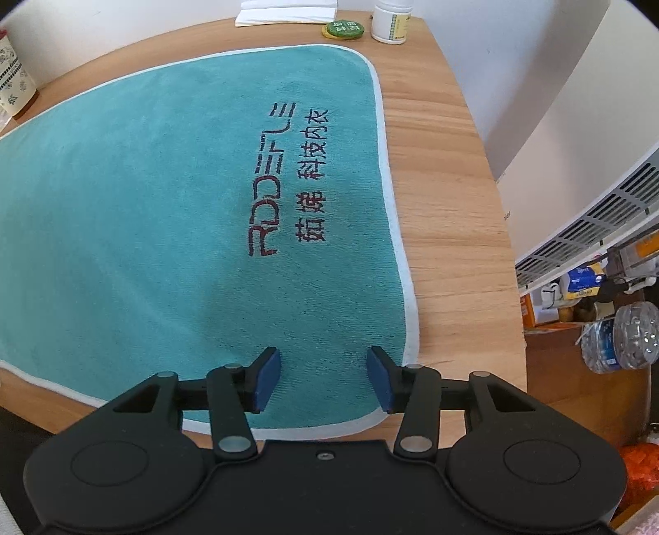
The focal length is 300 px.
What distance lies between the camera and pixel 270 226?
0.191 metres

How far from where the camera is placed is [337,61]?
9.91 inches

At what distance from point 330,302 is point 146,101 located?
0.934ft

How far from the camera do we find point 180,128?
222 millimetres

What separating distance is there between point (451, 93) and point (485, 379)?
0.274m

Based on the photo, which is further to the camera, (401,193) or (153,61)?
(153,61)

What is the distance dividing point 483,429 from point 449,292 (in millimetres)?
135

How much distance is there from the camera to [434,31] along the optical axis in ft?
1.014

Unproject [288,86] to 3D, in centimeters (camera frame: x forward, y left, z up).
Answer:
(23.6, 3.4, 17.4)

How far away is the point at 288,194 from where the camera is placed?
7.81 inches

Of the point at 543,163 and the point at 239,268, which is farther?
the point at 543,163

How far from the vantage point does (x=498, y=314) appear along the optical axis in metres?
0.177

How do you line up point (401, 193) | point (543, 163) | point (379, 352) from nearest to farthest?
point (379, 352) → point (401, 193) → point (543, 163)

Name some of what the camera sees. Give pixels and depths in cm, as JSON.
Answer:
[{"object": "lid", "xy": [342, 29], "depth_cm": 25.8}]

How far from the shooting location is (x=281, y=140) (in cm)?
21.3

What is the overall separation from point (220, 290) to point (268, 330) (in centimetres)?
4.0

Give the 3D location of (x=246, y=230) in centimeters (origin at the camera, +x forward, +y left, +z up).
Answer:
(19.1, 5.1, 3.0)

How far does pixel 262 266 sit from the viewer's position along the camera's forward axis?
18.3cm
